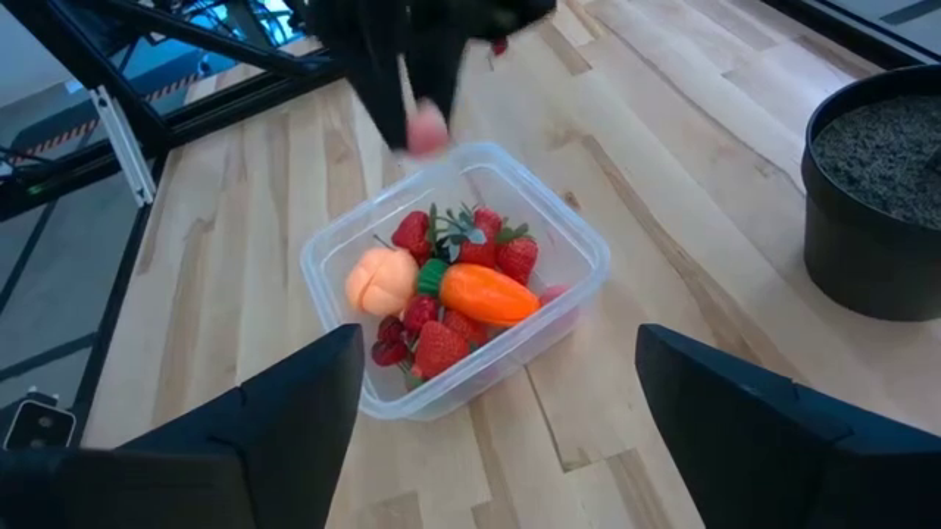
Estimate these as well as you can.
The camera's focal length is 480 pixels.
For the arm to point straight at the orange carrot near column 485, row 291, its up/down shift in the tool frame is 7.3 cm down.
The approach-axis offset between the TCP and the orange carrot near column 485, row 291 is 19.7 cm.
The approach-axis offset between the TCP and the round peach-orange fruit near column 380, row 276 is 22.1 cm.
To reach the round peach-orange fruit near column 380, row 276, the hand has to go left.
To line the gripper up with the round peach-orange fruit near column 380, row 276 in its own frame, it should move 7.5 cm left and 7.3 cm down.
